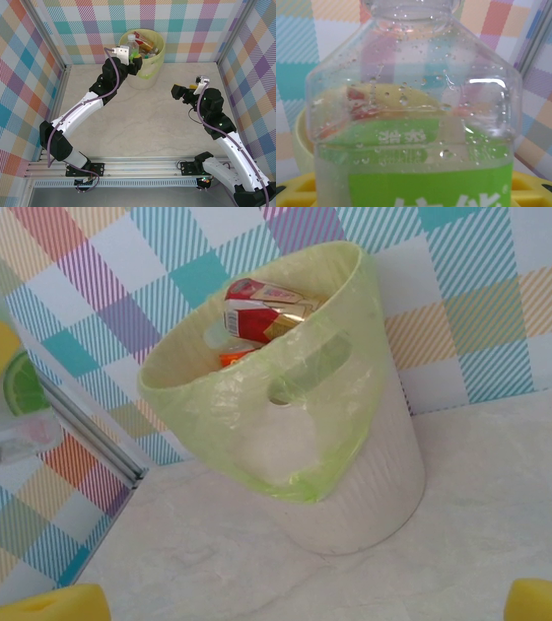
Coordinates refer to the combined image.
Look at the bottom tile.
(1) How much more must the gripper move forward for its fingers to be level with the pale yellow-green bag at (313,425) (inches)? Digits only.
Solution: 10.1
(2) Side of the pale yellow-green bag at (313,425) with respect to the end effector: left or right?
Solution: right
